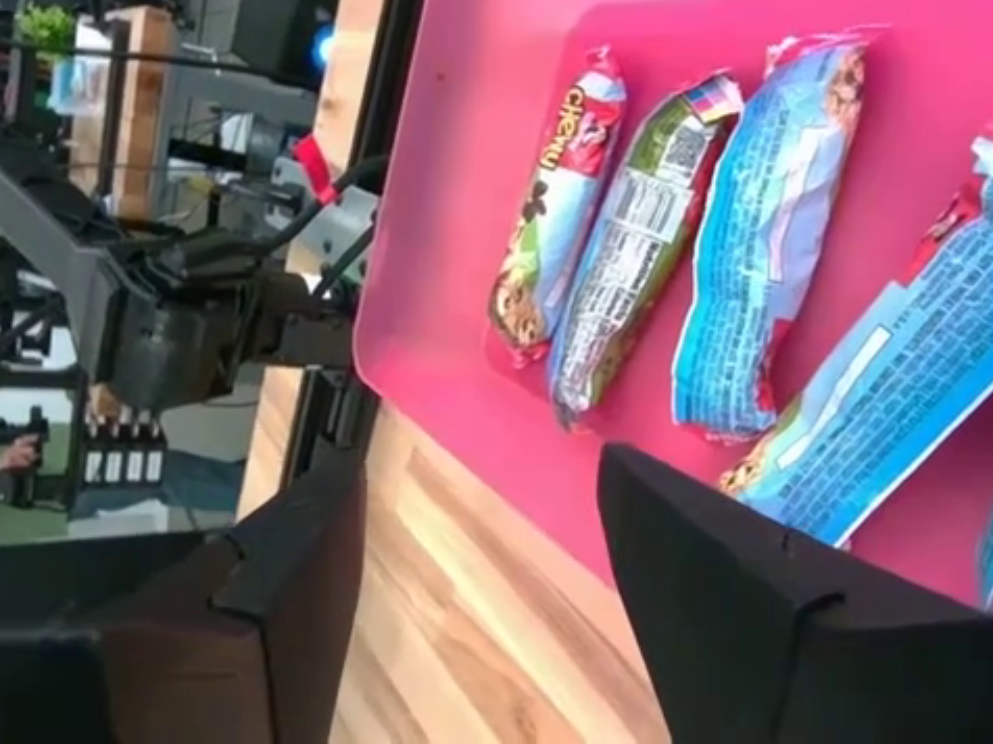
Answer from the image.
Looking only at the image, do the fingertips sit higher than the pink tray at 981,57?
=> No.
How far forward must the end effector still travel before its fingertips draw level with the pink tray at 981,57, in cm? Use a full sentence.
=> The forward offset of the pink tray at 981,57 from the gripper's fingertips along the gripper's pointing direction is 9.0 cm.
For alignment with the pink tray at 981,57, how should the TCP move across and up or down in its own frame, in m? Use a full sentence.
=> The in-plane displacement from the gripper axis to the pink tray at 981,57 amounts to 0.128 m to the right and 0.069 m up.
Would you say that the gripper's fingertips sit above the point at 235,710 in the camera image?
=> Yes.
